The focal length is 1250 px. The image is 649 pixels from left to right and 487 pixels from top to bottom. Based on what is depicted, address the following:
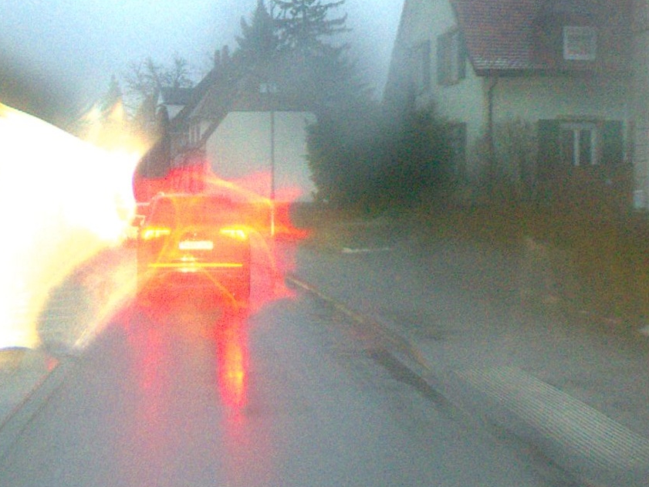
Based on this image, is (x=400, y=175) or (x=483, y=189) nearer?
(x=400, y=175)

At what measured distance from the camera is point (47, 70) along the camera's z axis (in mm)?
11786

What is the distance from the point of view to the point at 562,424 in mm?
8751

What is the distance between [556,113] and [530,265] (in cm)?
1949

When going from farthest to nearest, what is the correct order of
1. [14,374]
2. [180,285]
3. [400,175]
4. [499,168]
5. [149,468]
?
1. [499,168]
2. [400,175]
3. [180,285]
4. [14,374]
5. [149,468]

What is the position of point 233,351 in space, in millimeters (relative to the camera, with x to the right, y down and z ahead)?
(-1370, 1544, 18675)

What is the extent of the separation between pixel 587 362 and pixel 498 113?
25816 millimetres

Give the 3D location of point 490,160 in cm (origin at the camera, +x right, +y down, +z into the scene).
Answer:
(486, -234, 3691)

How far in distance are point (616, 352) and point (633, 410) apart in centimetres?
297

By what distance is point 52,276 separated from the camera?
1175 cm

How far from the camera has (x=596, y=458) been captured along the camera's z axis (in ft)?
25.3

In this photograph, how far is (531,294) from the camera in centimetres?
1814

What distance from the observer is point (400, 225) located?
3452 centimetres

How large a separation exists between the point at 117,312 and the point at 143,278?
663mm

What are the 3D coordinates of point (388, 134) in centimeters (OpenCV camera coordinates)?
(174, -284, 3409)

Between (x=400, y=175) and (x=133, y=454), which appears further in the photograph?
(x=400, y=175)

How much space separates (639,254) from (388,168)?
2029 centimetres

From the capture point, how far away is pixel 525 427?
8.75 metres

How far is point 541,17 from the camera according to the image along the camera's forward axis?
38387mm

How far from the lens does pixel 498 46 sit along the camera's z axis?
37.1 meters

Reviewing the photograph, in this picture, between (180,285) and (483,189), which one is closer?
(180,285)

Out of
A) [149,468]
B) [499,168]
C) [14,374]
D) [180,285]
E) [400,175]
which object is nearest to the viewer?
[149,468]

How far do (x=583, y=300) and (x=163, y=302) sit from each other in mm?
6195
